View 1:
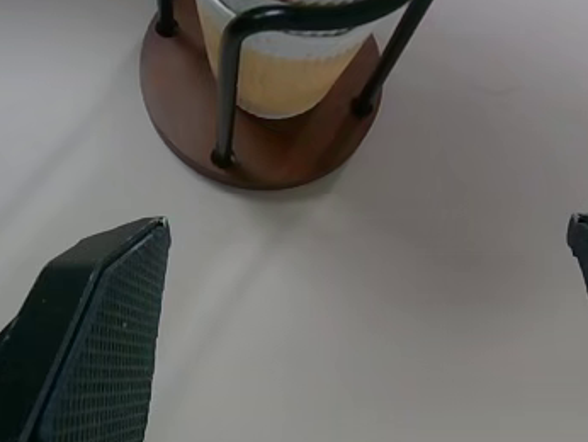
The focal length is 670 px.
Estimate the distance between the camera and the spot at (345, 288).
282 mm.
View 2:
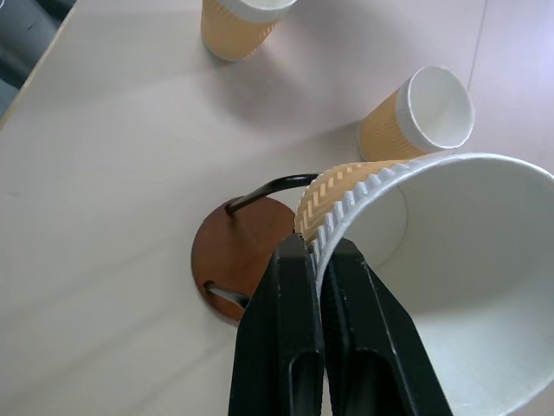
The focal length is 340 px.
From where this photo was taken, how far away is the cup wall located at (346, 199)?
74 mm.
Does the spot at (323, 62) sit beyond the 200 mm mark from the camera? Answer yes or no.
Yes.
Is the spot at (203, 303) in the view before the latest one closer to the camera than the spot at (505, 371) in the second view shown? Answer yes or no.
No.
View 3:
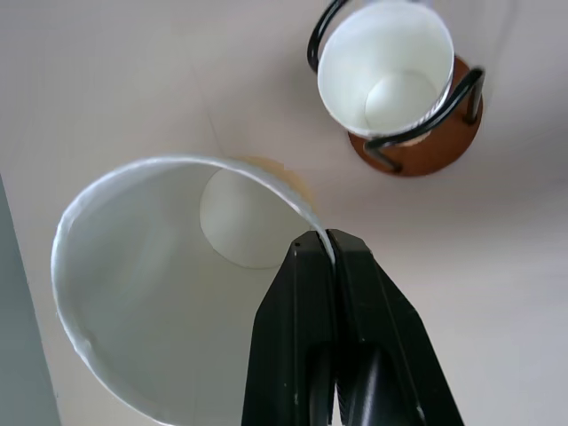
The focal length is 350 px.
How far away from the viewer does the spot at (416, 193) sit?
300 mm.
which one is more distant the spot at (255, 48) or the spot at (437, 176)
The spot at (255, 48).
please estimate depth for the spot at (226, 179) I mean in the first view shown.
278 mm.
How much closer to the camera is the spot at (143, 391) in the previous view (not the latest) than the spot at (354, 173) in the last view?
67 mm.
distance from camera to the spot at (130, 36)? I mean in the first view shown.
294 mm.
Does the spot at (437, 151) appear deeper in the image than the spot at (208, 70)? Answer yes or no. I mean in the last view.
No.
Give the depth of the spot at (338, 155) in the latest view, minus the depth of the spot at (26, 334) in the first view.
254 mm.
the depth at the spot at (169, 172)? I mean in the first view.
283 mm.
